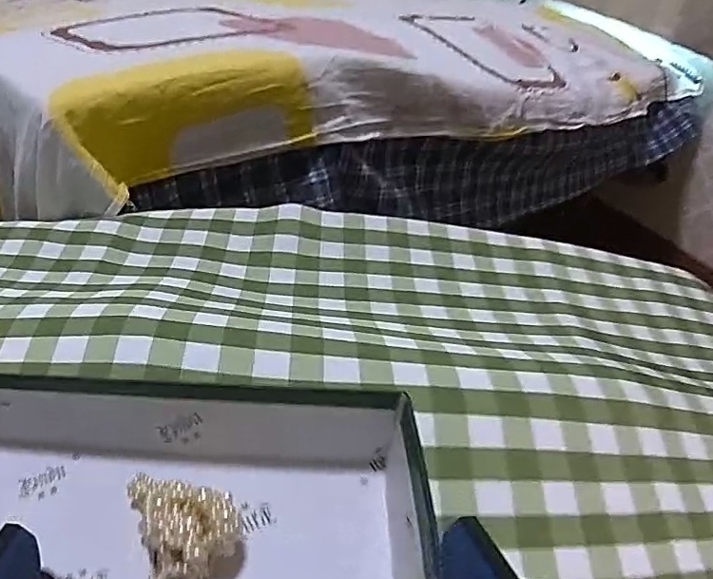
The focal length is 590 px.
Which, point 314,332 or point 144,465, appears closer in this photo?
point 144,465

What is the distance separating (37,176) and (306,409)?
297 mm

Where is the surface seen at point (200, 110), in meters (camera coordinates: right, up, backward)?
(-0.113, 0.139, -0.420)

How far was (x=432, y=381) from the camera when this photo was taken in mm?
241

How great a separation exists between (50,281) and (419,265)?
0.728ft

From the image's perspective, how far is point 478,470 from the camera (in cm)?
21.2

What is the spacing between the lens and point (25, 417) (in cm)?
18.3

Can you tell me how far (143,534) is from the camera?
0.163m

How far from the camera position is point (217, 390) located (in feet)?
0.609

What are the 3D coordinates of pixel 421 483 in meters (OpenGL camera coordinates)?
(0.020, -0.056, -0.164)

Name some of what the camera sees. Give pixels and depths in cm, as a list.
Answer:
- shallow white tray [66,403]: 18.2 cm

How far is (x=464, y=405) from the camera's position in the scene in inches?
9.18

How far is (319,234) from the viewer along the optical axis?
0.374m

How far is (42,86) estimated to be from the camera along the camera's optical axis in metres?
0.373

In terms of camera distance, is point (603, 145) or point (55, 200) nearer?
point (55, 200)

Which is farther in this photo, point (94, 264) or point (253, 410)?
point (94, 264)

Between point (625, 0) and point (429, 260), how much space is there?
50.29 inches

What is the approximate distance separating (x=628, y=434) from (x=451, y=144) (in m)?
0.472
